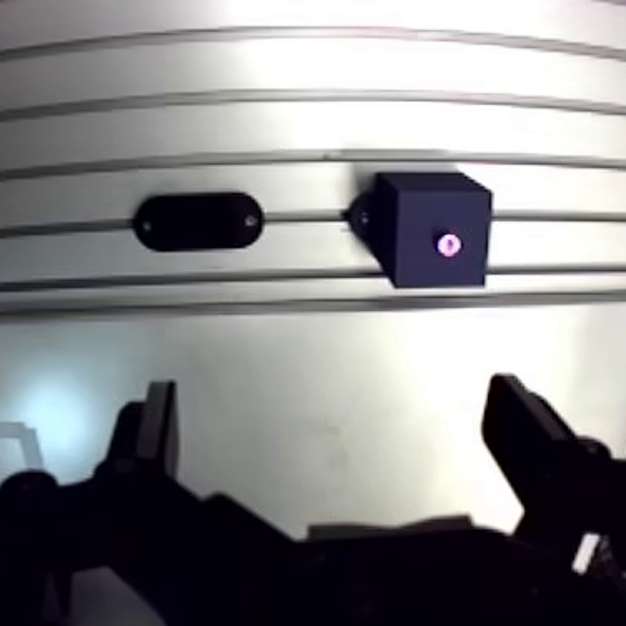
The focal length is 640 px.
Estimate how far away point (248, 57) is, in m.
0.461
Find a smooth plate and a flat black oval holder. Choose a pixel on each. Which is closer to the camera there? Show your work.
Smooth plate: pixel (270, 358), depth ≈ 56.1 cm
Flat black oval holder: pixel (200, 218), depth ≈ 50.1 cm
Compare the depths: 50.1 < 56.1
Closer to the camera: flat black oval holder
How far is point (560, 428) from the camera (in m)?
0.135
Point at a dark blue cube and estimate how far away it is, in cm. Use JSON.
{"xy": [435, 227], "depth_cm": 44.2}
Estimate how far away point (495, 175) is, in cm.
49.3
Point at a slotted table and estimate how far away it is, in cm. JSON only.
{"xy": [102, 149], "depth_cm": 49.3}
